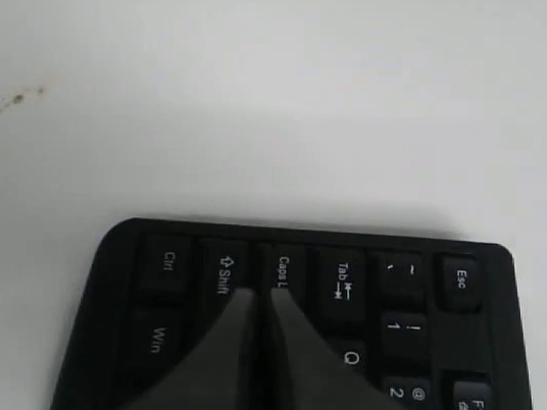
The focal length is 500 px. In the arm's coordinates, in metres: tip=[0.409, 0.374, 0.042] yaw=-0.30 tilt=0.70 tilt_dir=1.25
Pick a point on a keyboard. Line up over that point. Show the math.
Keyboard: pixel (419, 313)
Going straight down, the gripper lands at: (252, 363)
Offset right in the image ≈ 0.052 m
Offset up in the image ≈ 0.015 m
Image right, in the arm's axes = (cos(yaw), sin(yaw)) = (cos(-0.30), sin(-0.30)) = (0.955, -0.296)
Image up, in the arm's axes = (-sin(yaw), cos(yaw)) = (0.296, 0.955)
Move = offset right * image right + offset up * image up = 0.052 * (0.955, -0.296) + 0.015 * (0.296, 0.955) = (0.054, -0.001) m
New position = tip + move = (0.409, 0.374) + (0.054, -0.001) = (0.463, 0.373) m
Distance to move = sqrt(0.054^2 + (-0.001)^2) = 0.054 m
Lined up before the move (within 0.02 m)? 0.054 >= 0.02, so no
